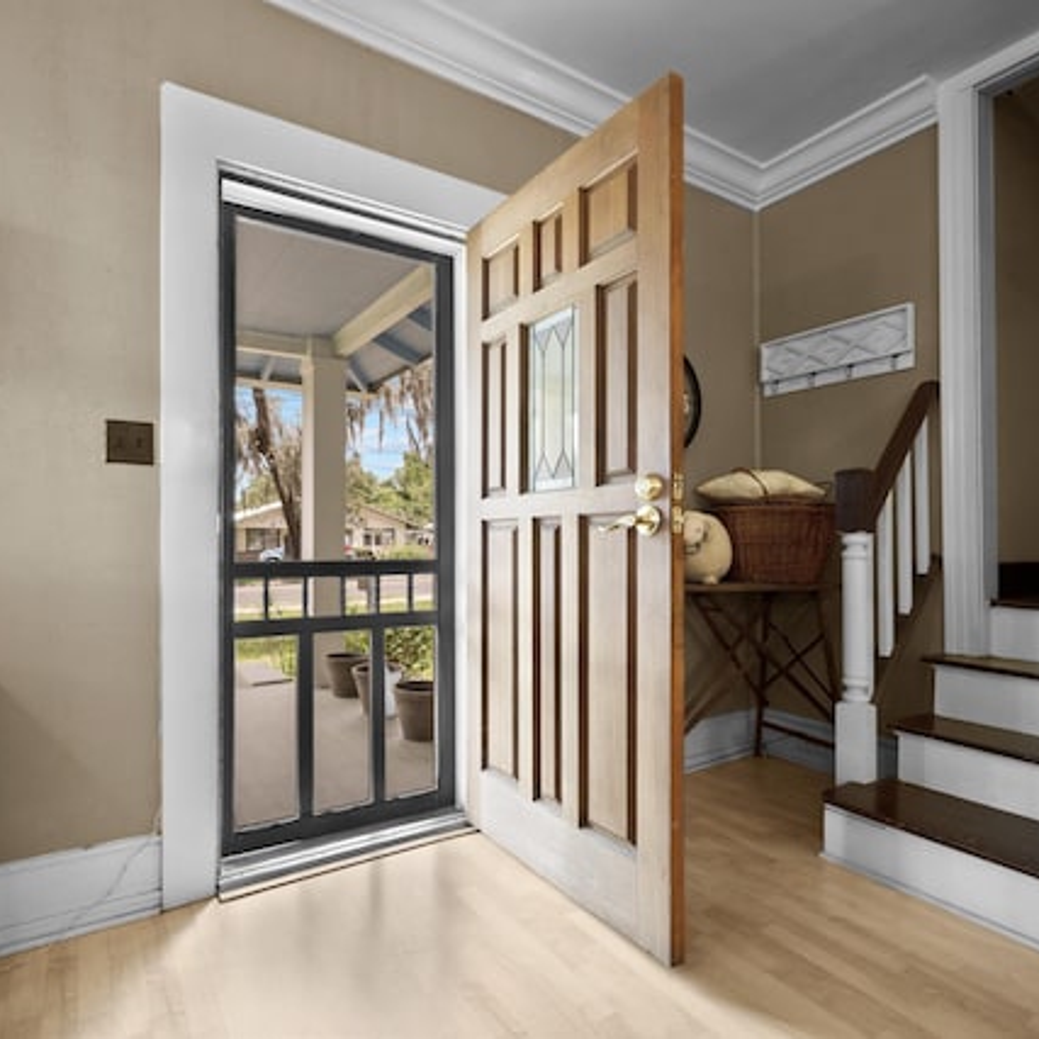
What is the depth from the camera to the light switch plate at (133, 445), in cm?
177.5
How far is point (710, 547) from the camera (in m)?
2.494
